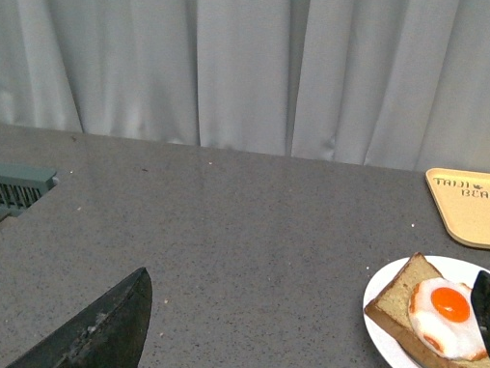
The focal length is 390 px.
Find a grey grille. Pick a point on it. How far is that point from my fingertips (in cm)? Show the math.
Where the fingertips would meet: at (311, 281), depth ≈ 10.2 cm
Grey grille: at (3, 182), depth ≈ 63.8 cm
Forward = object depth - fingertip depth = 63.8 - 10.2 = 53.6 cm
Right of the fingertips ≈ -46.0 cm
Down from the fingertips ≈ -6.7 cm
Total distance = sqrt(forward^2 + right^2 + down^2) = sqrt(53.6^2 + (-46.0)^2 + (-6.7)^2) = 70.9 cm
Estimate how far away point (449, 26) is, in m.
0.588
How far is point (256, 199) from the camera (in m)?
0.625
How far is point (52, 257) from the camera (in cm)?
48.2
